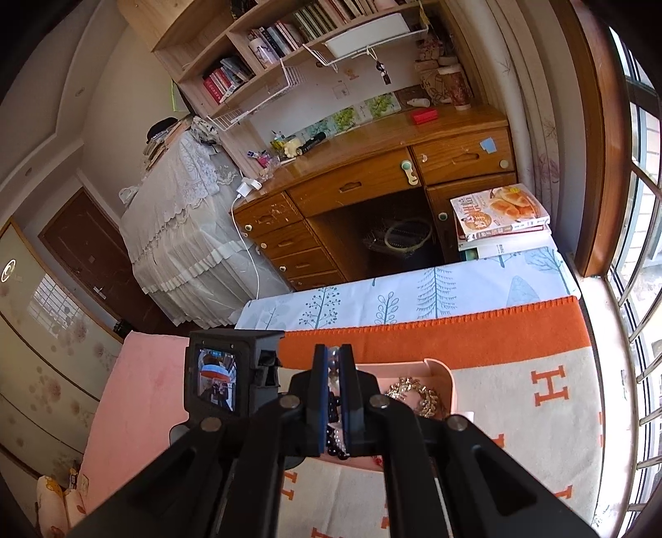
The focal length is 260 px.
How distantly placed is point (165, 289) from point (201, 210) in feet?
2.782

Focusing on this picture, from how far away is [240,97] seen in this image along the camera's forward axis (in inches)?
36.68

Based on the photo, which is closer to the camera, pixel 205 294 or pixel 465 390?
pixel 465 390

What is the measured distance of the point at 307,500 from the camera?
0.241 meters

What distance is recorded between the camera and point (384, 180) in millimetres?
790

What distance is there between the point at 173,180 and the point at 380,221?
3.840 feet

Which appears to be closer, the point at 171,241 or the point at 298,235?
the point at 298,235

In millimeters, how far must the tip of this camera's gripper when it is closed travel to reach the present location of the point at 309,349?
299

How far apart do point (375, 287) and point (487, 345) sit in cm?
21.8

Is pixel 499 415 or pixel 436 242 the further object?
pixel 436 242

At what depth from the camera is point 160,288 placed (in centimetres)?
164.5

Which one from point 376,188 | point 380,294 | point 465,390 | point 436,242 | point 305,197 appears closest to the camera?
point 465,390

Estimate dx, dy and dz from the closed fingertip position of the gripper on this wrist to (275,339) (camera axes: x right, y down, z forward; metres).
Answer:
(-0.041, 0.002, 0.044)

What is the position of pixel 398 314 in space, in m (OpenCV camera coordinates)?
(0.102, 0.045, 0.377)

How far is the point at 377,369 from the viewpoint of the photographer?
299 mm

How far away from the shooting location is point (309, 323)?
0.458 metres

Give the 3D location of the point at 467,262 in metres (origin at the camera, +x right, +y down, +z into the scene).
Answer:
(0.220, -0.036, 0.370)

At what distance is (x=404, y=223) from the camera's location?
1198 mm

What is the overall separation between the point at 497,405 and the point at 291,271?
1182 millimetres

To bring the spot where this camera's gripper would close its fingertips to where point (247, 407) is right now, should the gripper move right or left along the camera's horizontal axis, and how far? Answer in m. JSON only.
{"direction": "left", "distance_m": 0.056}

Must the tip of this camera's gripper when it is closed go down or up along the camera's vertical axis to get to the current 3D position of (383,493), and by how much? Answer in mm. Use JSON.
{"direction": "down", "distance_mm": 203}

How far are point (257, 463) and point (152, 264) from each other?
1.961m

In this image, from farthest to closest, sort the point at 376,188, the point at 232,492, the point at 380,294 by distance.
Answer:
1. the point at 376,188
2. the point at 380,294
3. the point at 232,492

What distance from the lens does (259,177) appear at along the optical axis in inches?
44.30

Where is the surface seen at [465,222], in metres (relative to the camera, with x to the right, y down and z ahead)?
(0.331, -0.156, 0.555)

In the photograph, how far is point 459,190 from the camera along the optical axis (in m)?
0.727

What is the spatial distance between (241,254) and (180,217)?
42.9 cm
